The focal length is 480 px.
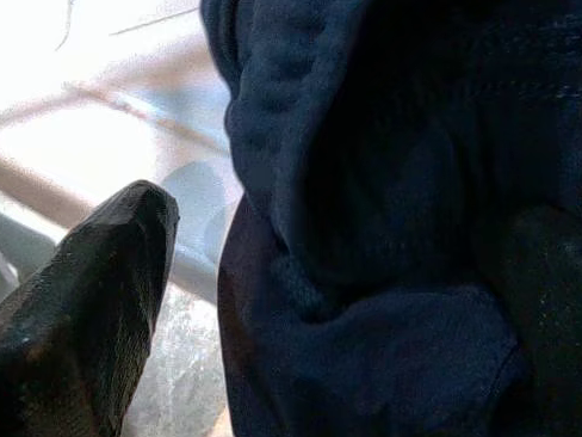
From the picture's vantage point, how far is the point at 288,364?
101 millimetres

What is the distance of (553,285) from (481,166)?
0.094 ft

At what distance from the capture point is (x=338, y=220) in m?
0.099

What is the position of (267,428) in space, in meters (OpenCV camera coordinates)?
(-0.005, 0.046, 0.108)

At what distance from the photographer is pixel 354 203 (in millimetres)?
100

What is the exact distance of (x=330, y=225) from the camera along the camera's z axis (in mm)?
99

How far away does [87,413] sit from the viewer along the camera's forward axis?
6.5 centimetres

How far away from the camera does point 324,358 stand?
99 millimetres

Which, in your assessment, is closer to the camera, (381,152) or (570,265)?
(570,265)

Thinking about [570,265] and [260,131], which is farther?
[260,131]

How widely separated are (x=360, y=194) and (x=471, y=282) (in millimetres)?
28

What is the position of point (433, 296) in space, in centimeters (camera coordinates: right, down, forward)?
(2.8, 1.5, 9.6)

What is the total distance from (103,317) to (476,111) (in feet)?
0.259

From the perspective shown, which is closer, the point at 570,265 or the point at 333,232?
the point at 570,265

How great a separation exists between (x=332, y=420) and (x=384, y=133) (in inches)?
2.33

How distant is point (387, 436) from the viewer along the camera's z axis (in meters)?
0.093

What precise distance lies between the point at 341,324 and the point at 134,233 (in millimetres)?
45

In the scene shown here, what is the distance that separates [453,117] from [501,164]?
0.013m

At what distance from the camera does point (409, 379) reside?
92 mm

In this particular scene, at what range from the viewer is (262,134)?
9.5 cm

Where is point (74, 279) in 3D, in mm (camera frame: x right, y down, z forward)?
(-29, 8, 64)
